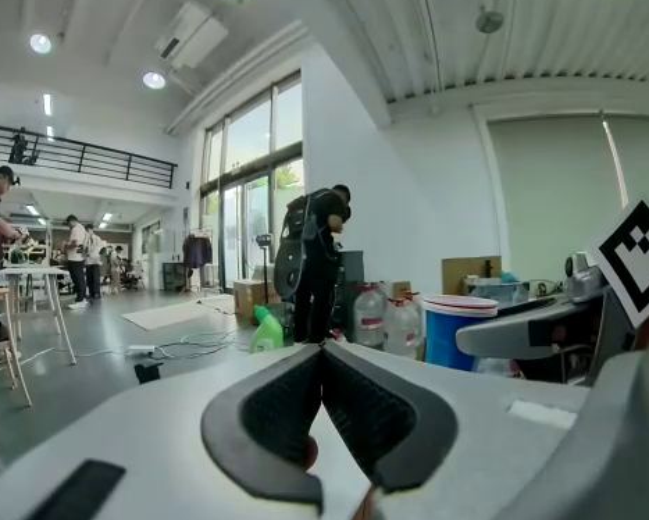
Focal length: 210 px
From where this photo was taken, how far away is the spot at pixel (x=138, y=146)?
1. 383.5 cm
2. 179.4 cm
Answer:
1.
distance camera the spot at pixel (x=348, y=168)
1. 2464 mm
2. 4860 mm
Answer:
1.
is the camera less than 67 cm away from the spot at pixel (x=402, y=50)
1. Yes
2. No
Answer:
2.
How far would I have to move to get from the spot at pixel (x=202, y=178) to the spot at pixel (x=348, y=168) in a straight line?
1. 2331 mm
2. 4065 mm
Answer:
2.
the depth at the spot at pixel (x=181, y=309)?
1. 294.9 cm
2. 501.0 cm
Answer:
1.
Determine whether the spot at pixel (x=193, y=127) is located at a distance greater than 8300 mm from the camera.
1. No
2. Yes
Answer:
1.
